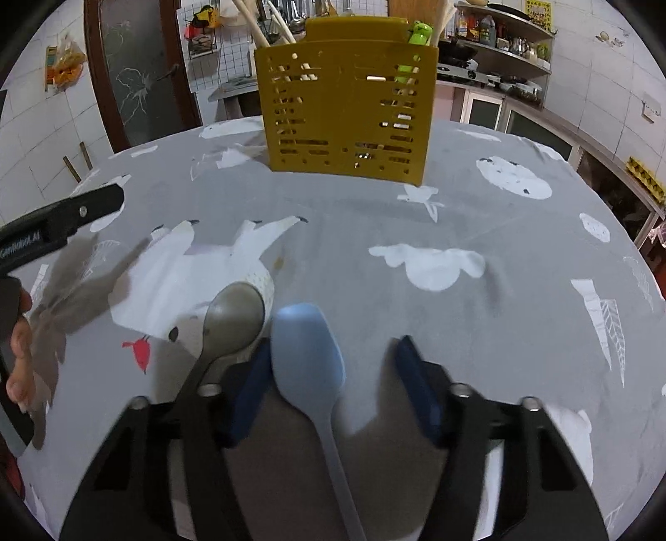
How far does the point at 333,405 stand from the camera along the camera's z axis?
10.3cm

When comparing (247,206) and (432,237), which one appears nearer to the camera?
(432,237)

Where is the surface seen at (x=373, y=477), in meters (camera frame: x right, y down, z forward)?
(0.016, 0.086, 0.081)

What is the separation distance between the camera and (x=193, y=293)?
0.478ft

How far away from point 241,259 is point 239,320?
0.047 m

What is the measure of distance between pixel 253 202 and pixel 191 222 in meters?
0.059

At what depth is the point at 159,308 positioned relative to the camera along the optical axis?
13.9cm

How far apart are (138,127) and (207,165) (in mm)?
1545

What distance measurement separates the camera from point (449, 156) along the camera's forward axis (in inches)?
10.02

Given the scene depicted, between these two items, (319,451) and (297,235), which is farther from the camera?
(297,235)

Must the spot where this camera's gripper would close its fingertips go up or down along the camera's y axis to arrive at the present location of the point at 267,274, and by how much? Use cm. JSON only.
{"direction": "up", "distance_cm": 3.5}

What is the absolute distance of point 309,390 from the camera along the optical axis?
4.05 inches

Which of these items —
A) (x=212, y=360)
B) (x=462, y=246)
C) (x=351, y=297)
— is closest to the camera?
(x=212, y=360)

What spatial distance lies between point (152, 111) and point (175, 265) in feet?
5.350

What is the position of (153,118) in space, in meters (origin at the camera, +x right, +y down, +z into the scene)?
(-1.104, -0.946, 1.058)

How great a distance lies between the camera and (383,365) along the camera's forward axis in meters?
0.115

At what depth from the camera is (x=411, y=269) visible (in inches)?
6.00

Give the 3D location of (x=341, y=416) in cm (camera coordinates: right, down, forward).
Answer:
(0.3, 6.3, 10.0)

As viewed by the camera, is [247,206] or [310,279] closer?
[310,279]

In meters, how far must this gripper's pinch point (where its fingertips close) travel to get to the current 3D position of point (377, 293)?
0.037

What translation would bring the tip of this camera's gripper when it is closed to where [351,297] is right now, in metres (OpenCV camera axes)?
(0.009, -0.023, 0.012)

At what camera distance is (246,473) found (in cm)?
8.2

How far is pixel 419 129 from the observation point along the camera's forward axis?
179mm

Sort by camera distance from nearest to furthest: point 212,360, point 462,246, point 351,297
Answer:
1. point 212,360
2. point 351,297
3. point 462,246

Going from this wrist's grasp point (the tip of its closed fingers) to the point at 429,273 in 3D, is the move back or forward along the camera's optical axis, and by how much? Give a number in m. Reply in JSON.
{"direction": "forward", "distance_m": 0.020}

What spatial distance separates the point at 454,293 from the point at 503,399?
0.224 ft

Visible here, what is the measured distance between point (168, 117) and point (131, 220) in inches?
58.39
